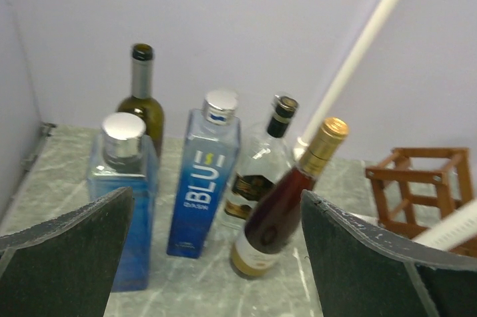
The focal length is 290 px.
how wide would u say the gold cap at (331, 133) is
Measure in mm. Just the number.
26
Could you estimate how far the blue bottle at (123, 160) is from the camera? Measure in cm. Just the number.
24.8
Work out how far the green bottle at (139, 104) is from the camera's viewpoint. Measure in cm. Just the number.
41.2
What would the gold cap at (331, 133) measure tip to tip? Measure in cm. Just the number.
6.8
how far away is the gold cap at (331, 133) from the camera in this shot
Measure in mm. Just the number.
290
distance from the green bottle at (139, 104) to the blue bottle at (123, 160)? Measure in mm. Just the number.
186
